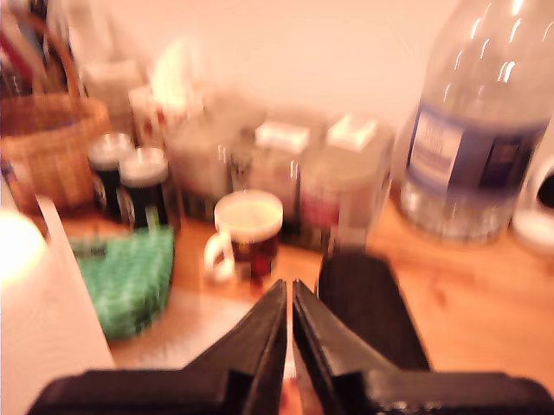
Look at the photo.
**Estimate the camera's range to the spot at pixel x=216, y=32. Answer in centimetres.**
about 64.2 centimetres

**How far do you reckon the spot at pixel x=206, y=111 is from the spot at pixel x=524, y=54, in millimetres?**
about 428 millimetres

